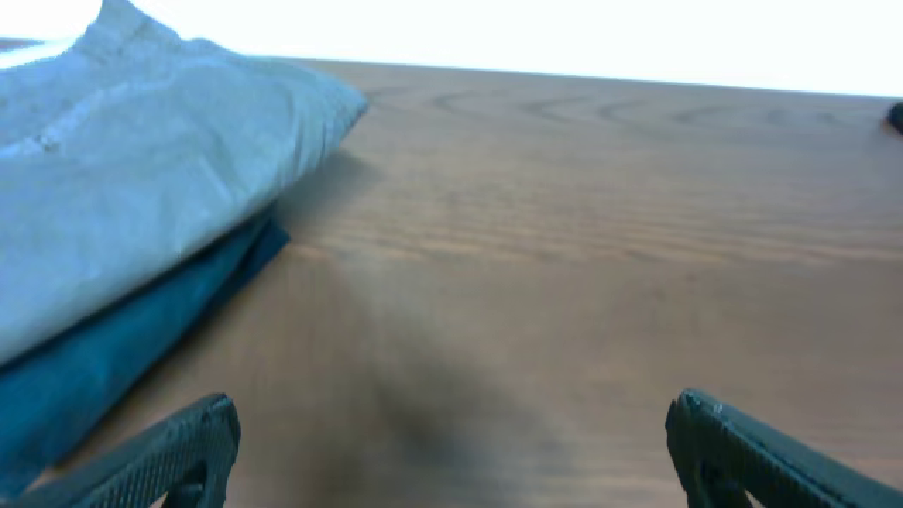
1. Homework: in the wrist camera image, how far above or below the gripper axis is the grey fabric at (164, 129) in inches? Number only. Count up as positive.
+0.9
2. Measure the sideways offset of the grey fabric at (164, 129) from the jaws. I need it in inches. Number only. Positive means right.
-6.6
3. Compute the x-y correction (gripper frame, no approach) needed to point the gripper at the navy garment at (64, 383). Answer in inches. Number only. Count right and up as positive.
[-6.7, -2.5]
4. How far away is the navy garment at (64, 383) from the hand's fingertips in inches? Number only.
7.8
